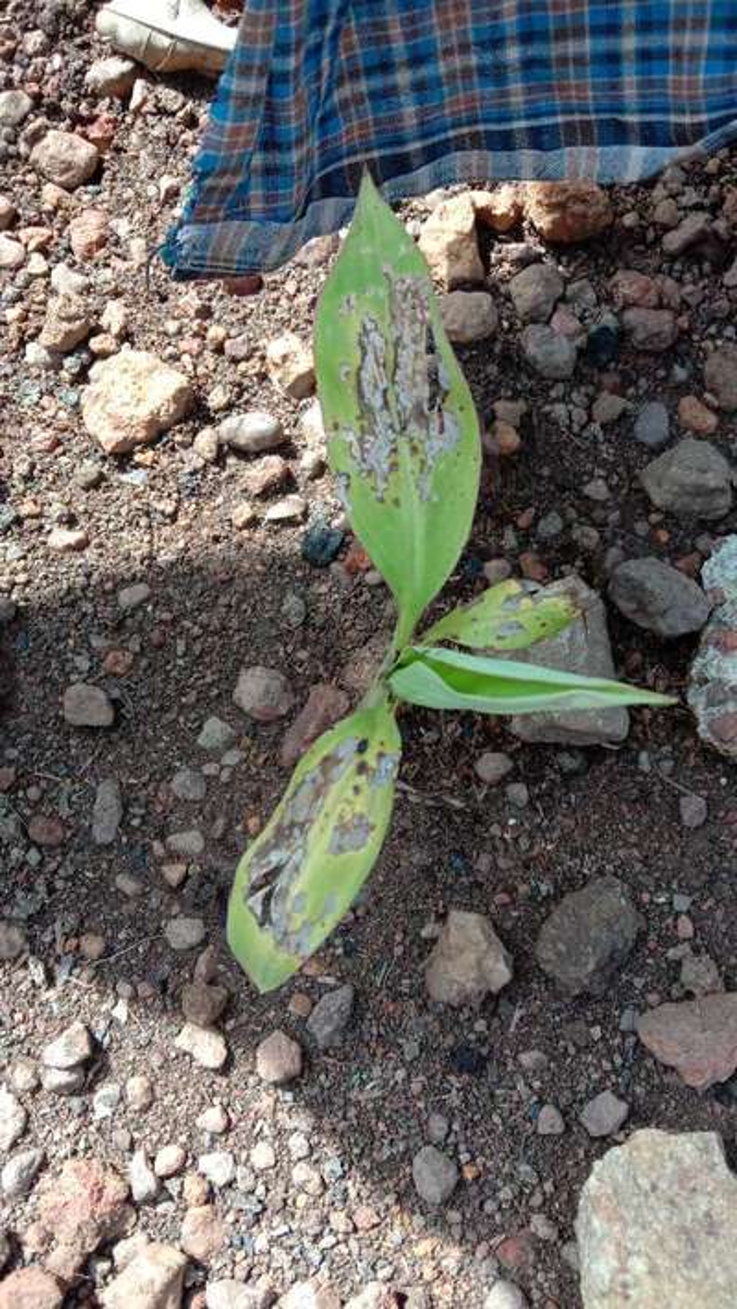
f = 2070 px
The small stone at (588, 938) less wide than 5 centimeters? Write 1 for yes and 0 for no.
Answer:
1
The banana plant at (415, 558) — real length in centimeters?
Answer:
29.9
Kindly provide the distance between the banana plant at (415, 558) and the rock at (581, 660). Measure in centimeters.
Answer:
9.0
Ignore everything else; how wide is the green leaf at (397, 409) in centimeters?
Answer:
5.7
